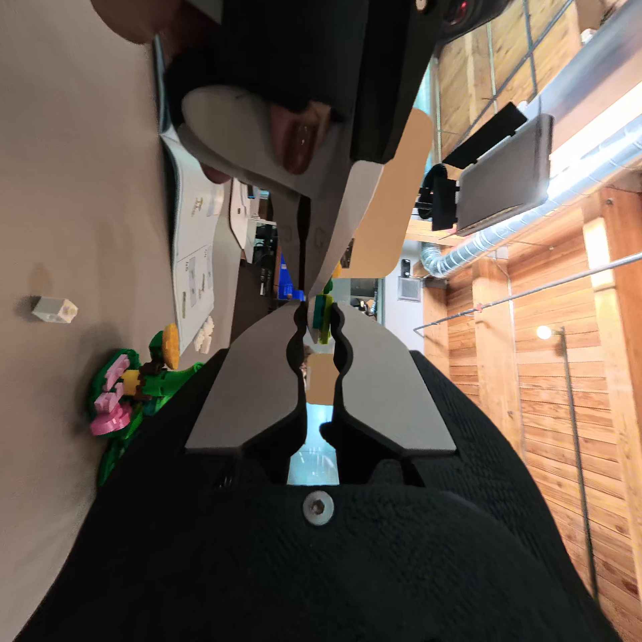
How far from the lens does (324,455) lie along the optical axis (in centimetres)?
385.0

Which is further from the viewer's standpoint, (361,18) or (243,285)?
(243,285)

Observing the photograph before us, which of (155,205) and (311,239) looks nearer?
(311,239)

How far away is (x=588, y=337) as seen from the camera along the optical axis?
92.60 inches

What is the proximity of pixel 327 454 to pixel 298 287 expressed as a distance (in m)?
4.207

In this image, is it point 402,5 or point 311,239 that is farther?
point 311,239

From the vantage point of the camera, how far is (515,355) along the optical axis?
304.7 cm

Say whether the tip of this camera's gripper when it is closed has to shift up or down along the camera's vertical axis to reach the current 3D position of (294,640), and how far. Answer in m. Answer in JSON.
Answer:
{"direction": "down", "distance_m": 0.051}

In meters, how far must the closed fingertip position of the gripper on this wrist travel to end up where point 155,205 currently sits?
0.159

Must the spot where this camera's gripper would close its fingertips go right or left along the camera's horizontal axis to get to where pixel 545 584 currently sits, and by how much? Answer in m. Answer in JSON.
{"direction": "right", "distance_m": 0.035}

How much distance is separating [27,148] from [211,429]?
13.2cm

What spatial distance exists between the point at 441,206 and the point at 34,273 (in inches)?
38.24

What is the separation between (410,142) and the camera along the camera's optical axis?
54.2 cm

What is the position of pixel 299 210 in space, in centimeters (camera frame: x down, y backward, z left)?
(-4.7, -11.6, 0.9)

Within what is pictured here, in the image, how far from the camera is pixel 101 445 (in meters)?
0.164

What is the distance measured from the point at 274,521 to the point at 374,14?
11.8 cm

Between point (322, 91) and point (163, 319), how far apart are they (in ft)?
0.728

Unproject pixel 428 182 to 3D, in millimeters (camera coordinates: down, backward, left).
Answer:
(-1051, -2048, -815)

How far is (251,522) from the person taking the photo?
0.156 feet

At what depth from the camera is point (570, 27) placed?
2487mm

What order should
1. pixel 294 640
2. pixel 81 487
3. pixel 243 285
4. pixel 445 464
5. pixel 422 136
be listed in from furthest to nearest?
pixel 243 285 > pixel 422 136 > pixel 81 487 > pixel 445 464 > pixel 294 640

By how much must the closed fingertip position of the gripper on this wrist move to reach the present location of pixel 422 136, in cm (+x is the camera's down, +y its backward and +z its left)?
(-36.4, -39.9, -20.6)

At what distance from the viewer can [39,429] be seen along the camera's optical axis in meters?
0.120

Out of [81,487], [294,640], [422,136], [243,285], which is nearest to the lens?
[294,640]

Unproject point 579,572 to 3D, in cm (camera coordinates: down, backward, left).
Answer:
(213.1, -228.4, -219.6)

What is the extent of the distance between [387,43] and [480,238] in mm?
3043

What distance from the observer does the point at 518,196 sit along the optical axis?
2.131 feet
